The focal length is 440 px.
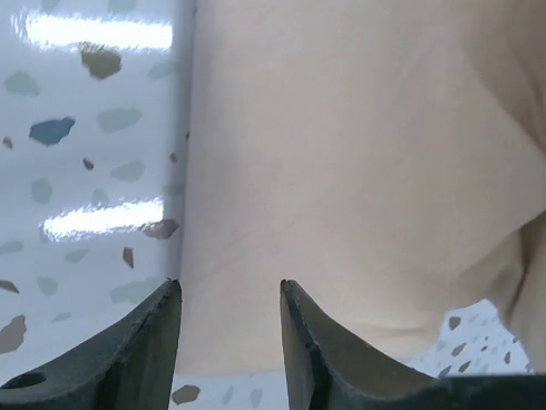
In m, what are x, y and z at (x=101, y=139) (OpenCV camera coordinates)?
(-0.081, -0.031, 0.204)

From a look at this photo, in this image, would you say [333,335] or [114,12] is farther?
[114,12]

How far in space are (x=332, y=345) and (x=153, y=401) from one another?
0.144 feet

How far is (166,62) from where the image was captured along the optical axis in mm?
210

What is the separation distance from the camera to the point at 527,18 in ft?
1.008

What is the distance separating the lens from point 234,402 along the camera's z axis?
11.57 inches

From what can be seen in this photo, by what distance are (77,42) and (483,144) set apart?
0.259 meters

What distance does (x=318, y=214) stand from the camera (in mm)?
261

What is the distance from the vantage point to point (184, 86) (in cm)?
21.7

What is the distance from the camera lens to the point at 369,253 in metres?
0.280

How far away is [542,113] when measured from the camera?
1.023ft

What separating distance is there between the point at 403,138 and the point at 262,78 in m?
0.109

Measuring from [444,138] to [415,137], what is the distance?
2.4 centimetres

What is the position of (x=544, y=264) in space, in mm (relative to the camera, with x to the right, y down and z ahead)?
(198, 44, 321)

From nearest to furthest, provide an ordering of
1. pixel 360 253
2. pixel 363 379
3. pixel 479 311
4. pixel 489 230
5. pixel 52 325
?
1. pixel 363 379
2. pixel 52 325
3. pixel 360 253
4. pixel 489 230
5. pixel 479 311

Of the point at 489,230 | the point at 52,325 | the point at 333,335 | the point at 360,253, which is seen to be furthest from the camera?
the point at 489,230

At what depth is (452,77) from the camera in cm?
29.3

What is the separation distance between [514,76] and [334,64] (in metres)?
0.153

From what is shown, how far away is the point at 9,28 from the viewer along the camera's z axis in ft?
0.567

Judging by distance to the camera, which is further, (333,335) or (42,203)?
(42,203)

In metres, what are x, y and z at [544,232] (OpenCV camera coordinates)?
(0.196, 0.020, 0.318)

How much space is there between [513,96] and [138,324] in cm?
31.1

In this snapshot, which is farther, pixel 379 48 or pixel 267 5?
pixel 379 48
